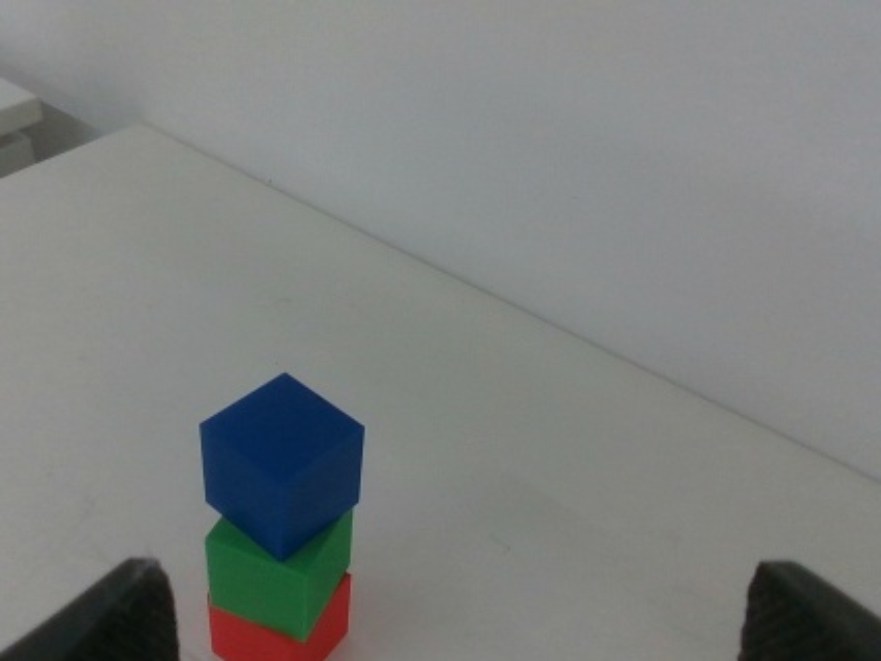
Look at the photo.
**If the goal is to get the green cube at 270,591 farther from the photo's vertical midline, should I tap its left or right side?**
right

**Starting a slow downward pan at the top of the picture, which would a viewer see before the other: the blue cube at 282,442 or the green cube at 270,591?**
the blue cube

